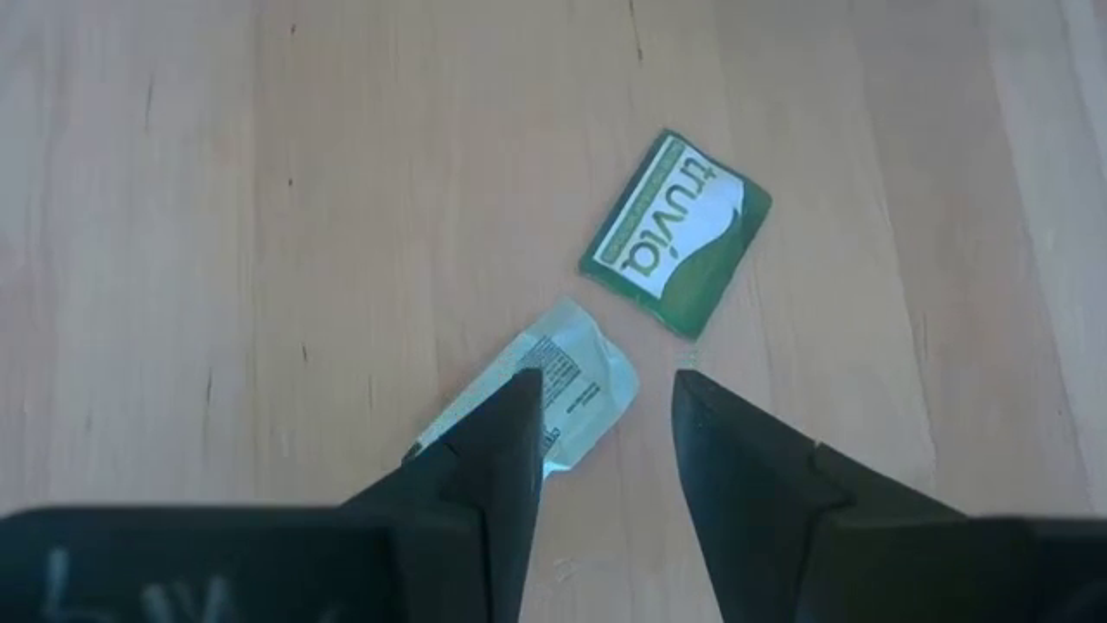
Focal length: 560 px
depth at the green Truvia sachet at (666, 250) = 16.0 cm
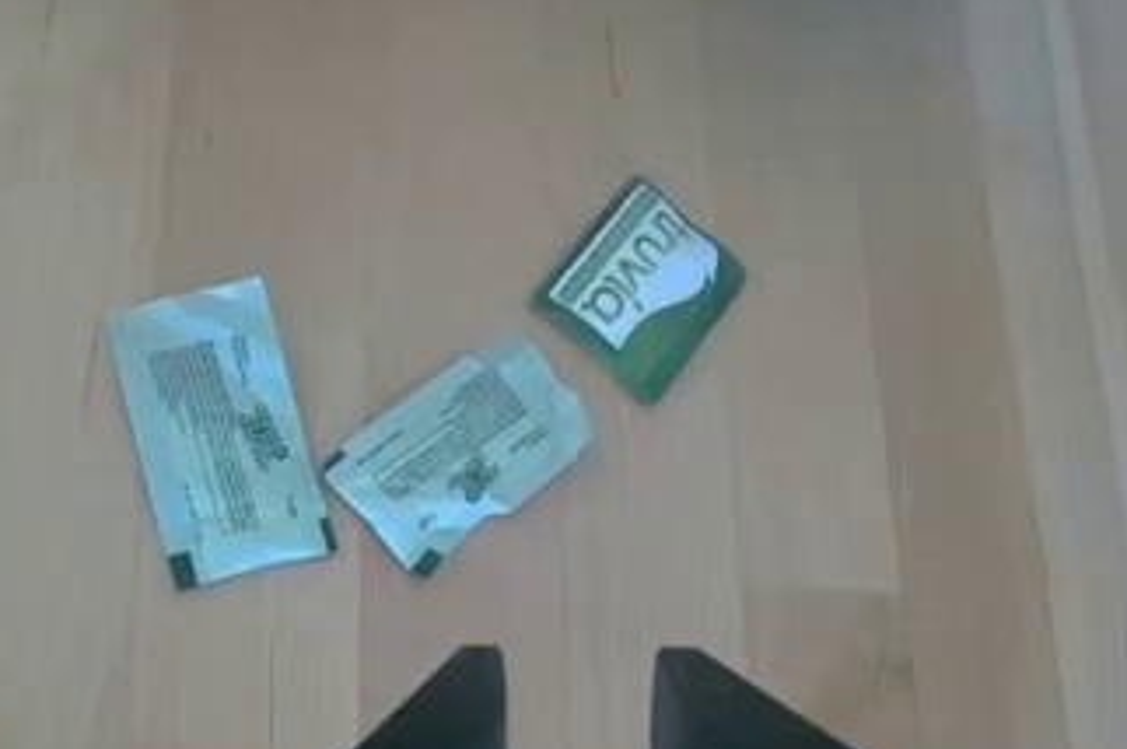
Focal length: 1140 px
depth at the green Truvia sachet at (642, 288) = 28.3 cm
